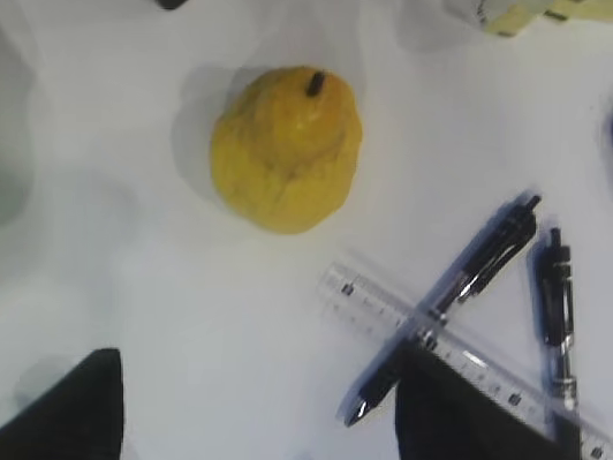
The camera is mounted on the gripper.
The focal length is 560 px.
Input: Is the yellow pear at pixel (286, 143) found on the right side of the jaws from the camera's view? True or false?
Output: True
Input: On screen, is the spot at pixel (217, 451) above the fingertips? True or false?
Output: False
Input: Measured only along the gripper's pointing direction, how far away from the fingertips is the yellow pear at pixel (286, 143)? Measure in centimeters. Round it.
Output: Around 11cm
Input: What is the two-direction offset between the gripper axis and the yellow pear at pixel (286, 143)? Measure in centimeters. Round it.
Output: Right by 1cm, then up by 3cm
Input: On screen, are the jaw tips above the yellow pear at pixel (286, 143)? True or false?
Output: False
